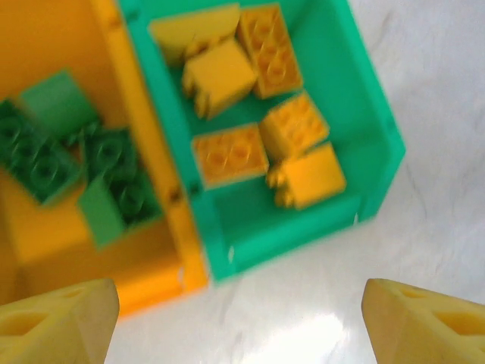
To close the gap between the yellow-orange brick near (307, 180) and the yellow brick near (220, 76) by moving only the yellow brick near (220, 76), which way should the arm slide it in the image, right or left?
Right
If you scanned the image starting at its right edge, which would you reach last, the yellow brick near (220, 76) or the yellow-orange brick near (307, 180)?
The yellow brick
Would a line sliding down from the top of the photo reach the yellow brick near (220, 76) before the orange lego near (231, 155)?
Yes
